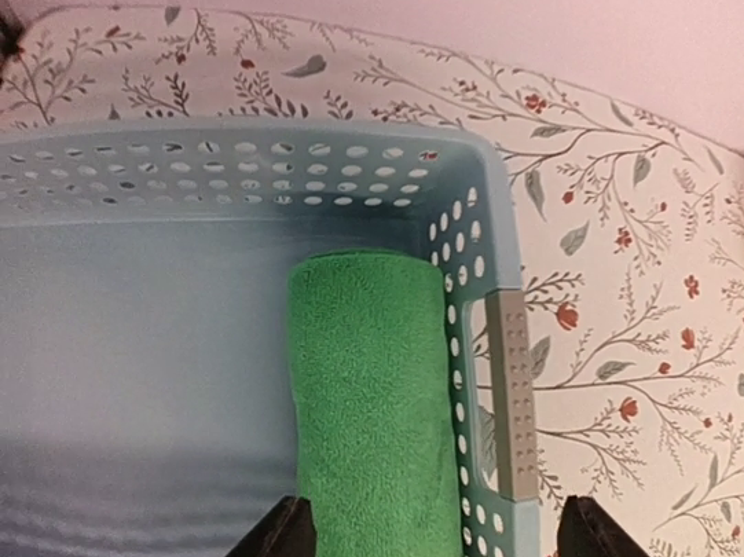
Q: Could you tell me the side and height adjustment to line the gripper up with the green towel at (365, 311) (cm)? No need to be exact. Say it as you would aloud.
A: left three centimetres and up zero centimetres
Q: Fingertips: closer than 10 centimetres to the pale blue perforated basket at (154, 238)?
A: nope
Q: Along the line the hand is pointing, how far ahead of the fingertips does the green towel at (365, 311) lie (cm)? No need to be exact. Say it as you would aloud.
A: nine centimetres
